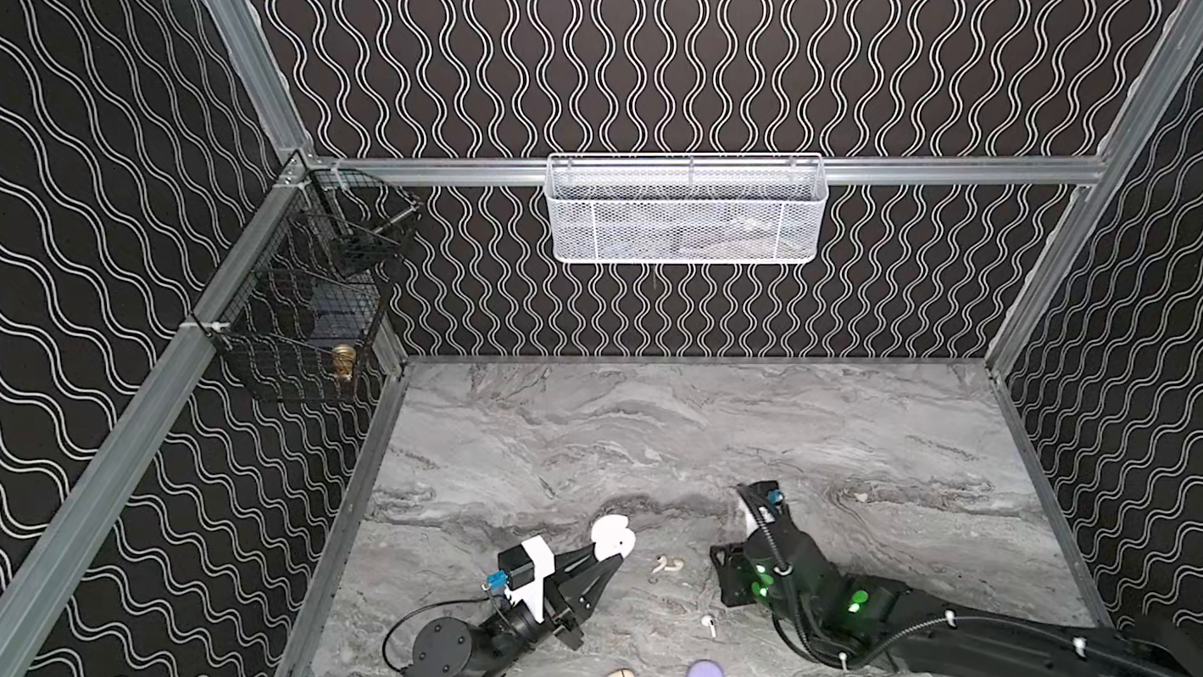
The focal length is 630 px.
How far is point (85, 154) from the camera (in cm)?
59.0
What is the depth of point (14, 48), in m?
0.521
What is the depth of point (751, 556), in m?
0.634
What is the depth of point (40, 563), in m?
0.534
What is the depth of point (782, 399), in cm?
117.6
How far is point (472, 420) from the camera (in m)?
1.143
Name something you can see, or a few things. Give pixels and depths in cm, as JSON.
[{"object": "white wire mesh basket", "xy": [666, 209], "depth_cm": 103.9}, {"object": "black wire basket", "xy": [305, 295], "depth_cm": 95.6}, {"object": "small brass object", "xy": [343, 354], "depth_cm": 83.1}]
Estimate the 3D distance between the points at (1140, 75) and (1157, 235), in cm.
21.7
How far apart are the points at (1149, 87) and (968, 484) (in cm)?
60.5
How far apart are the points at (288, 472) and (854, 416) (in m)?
0.927
